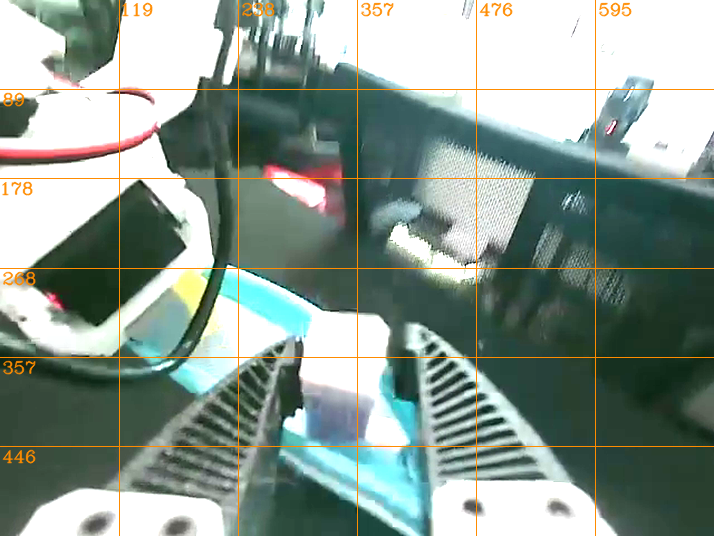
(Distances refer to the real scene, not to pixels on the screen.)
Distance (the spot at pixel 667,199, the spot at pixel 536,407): 18.9 cm
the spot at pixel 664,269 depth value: 42.6 cm
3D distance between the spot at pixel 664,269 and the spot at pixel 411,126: 26.4 cm
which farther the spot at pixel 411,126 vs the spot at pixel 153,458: the spot at pixel 411,126
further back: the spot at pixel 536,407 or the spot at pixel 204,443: the spot at pixel 536,407
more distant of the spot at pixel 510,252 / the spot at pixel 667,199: the spot at pixel 510,252
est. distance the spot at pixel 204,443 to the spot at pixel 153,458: 0.8 cm
